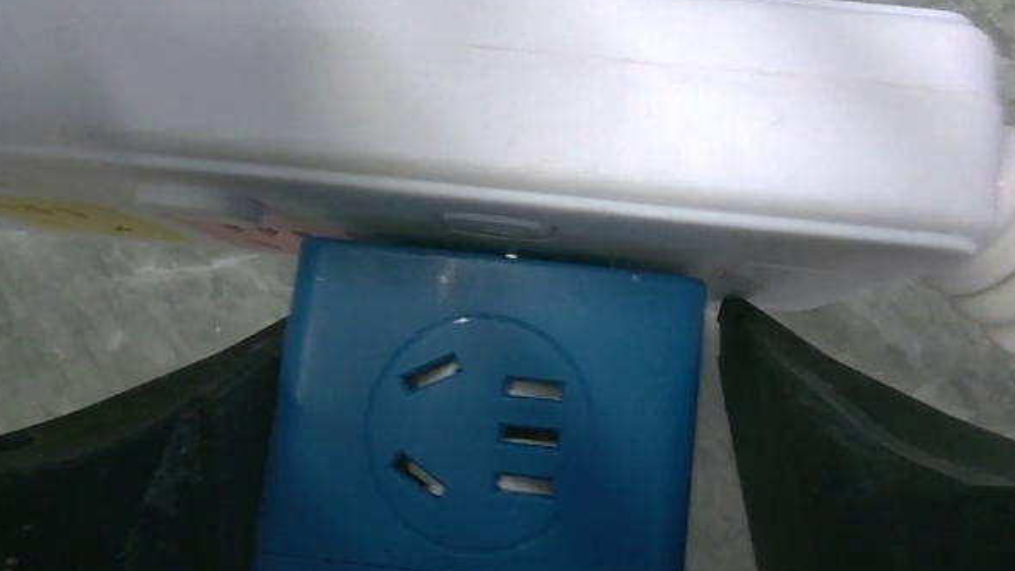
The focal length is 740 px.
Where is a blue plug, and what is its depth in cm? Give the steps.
Location: (475, 501)
Edges: (273, 435), (689, 470)
Apparent size = sqrt((689 - 273)^2 + (470 - 435)^2) = 417 px
Actual size: about 5.5 cm
Distance from the camera = focal length * actual size / apparent size = 740 * 5.5 / 417 = 9.8 cm
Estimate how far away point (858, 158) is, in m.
0.078
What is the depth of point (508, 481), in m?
0.095
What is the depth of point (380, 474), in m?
0.095
